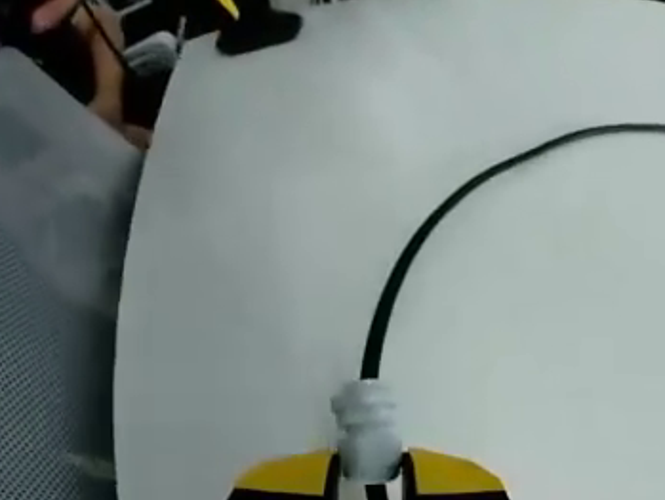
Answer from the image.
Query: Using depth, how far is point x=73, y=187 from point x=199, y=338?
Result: 17.1 centimeters
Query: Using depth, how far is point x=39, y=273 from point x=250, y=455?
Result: 18.8 centimeters
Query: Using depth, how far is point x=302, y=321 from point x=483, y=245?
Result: 10.8 centimeters
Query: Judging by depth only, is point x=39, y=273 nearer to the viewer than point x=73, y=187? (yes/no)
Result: yes
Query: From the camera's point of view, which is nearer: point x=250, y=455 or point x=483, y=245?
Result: point x=250, y=455
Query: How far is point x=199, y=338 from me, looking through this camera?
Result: 20.8 centimeters
